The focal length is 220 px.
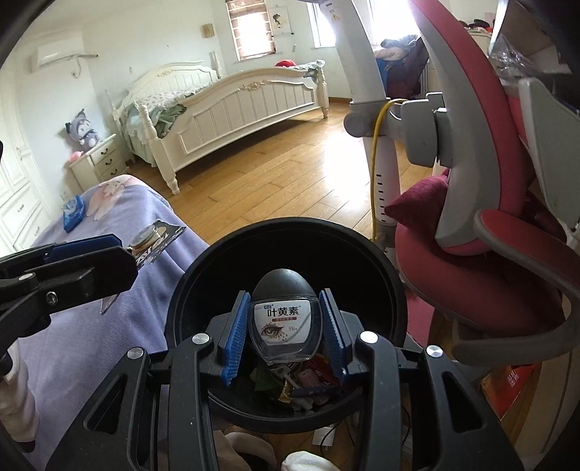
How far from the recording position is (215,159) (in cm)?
176.2

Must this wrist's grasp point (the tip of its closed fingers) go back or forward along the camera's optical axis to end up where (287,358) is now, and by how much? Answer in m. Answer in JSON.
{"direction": "back", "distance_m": 0.022}

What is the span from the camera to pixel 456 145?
181 millimetres

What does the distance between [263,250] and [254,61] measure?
3970 mm

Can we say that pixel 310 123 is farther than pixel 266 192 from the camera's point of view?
Yes

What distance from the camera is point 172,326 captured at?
8.54 inches

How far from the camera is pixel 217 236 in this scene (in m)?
1.040

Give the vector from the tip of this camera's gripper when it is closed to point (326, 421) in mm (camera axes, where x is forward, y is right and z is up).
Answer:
(10, 34, -113)

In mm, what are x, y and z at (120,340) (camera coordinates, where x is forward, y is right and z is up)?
(111, -111, -67)

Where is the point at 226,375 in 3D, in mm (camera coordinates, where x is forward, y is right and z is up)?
(66, -20, -47)

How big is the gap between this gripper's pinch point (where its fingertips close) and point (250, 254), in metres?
0.215

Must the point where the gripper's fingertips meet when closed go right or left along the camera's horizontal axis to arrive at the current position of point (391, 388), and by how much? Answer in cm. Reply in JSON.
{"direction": "right", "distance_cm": 3.1}

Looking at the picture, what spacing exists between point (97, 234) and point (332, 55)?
3.586m

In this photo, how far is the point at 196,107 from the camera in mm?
1282

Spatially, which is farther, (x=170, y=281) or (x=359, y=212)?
(x=359, y=212)

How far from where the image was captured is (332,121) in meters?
2.071

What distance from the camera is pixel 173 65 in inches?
88.68

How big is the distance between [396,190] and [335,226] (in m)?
0.243

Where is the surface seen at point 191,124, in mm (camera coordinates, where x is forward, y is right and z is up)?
(1330, -656, 832)

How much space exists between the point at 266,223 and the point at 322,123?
2157 mm

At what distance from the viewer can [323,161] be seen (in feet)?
4.670

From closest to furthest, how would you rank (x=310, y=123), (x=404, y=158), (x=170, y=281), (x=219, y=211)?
(x=170, y=281), (x=219, y=211), (x=404, y=158), (x=310, y=123)

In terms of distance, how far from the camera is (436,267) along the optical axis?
0.275 m

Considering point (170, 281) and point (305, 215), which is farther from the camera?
point (305, 215)

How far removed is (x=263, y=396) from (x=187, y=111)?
1.628 metres

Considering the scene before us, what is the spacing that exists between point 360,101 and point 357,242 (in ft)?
0.925

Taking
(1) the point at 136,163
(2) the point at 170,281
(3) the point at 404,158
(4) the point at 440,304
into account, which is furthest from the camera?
(1) the point at 136,163
